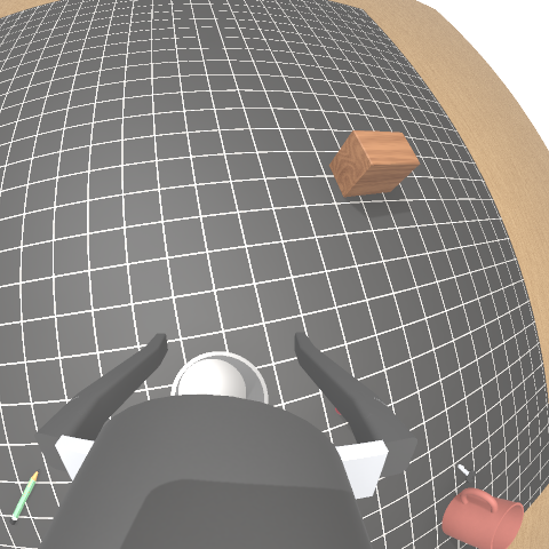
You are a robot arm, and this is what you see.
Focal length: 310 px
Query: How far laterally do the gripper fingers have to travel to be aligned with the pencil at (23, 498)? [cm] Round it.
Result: left: 24 cm
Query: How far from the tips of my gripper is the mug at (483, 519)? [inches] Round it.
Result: 16 in
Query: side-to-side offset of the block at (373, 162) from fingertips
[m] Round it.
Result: right: 0.16 m
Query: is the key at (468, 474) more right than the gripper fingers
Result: yep
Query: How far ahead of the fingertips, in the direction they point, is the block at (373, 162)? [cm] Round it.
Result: 19 cm
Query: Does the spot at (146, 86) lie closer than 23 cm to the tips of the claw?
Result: nope
